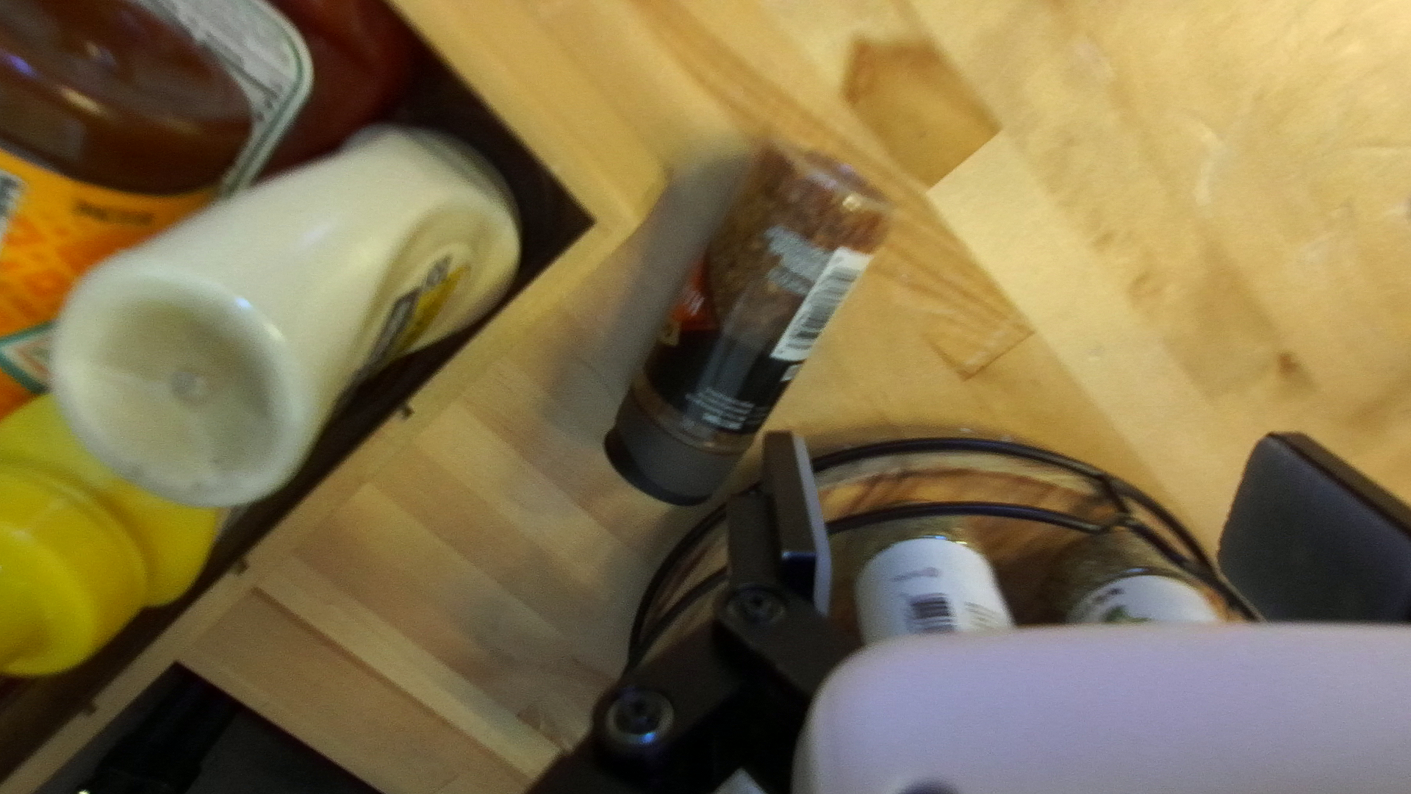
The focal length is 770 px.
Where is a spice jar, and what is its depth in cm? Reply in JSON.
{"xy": [923, 588], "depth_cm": 23.1}
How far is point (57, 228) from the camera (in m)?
0.142
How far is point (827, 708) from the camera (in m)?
0.077
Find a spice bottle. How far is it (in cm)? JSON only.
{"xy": [801, 235], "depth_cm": 20.2}
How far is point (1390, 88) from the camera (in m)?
0.213
